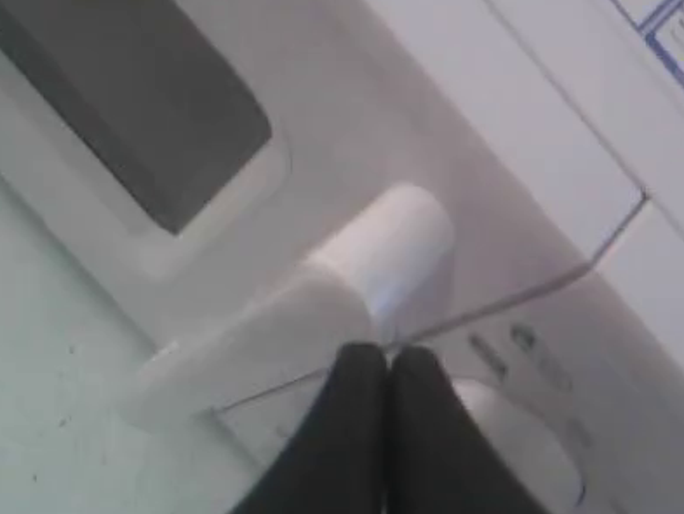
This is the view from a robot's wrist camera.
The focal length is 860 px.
The z-distance from the camera to point 550,356 is 0.19m.
Straight-line distance, point 578,312 to point 550,356: 0.02m.
Point 611,72 lies at roughly 0.18m from the camera.
The scene depth at point 253,145 is 0.23m.
